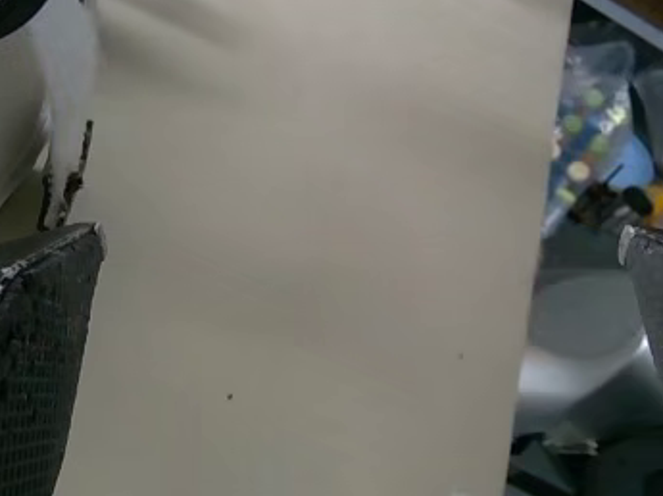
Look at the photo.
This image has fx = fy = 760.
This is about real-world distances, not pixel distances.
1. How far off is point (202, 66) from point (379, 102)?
Roughly 5.8 centimeters.
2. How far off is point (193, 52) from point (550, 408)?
Roughly 24.6 centimeters.
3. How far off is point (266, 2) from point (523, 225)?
Roughly 11.1 centimeters.
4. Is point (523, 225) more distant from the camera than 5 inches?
Yep.
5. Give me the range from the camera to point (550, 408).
Roughly 36.8 centimeters.
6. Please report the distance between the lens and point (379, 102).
Roughly 24.1 centimeters.
